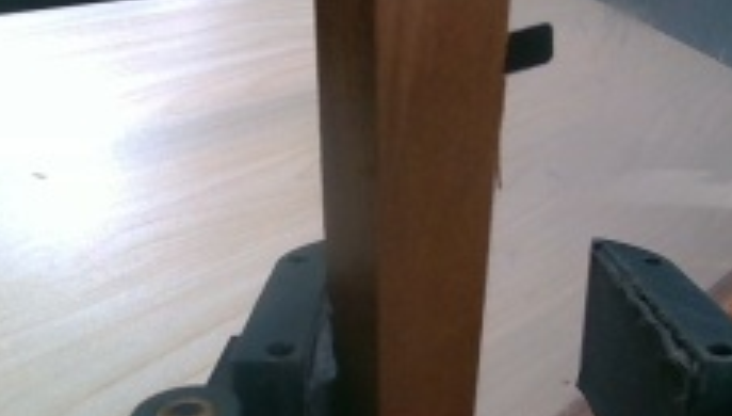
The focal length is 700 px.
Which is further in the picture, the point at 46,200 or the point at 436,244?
the point at 46,200

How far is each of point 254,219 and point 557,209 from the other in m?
0.190

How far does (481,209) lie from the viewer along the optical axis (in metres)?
0.067

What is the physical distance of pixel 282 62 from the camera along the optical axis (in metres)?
0.382

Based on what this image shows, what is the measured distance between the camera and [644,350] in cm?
7.8

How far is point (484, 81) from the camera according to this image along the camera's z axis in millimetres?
61

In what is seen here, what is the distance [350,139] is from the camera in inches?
2.46

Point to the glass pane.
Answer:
[685,110]

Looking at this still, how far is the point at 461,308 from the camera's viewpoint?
7.1cm

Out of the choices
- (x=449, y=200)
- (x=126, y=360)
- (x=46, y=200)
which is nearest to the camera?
(x=449, y=200)

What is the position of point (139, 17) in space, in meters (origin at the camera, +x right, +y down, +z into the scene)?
(-0.123, -0.103, 0.392)

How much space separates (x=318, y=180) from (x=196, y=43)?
0.130 m

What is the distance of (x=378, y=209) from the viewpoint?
0.062 m

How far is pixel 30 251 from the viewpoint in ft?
0.782

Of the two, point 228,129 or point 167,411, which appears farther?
point 228,129

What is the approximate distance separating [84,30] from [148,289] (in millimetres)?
192

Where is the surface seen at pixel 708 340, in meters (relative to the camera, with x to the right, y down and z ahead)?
(0.036, 0.014, 0.070)

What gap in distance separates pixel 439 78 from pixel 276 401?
1.43 inches
